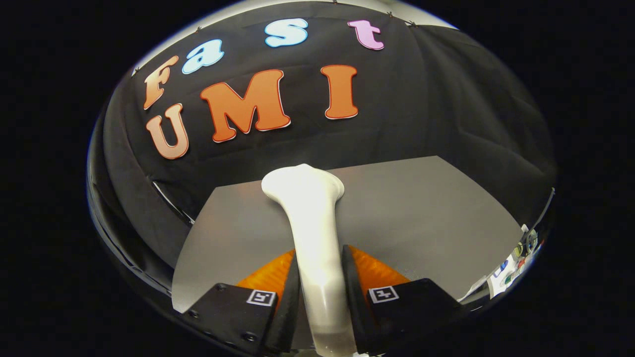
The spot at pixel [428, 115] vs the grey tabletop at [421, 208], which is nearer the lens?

the grey tabletop at [421, 208]

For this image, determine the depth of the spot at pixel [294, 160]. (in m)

0.855 m

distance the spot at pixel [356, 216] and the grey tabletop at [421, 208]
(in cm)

9.7 cm

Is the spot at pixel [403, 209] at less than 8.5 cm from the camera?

no

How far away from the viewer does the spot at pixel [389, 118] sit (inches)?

33.0 in

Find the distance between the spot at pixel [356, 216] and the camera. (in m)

0.205 m

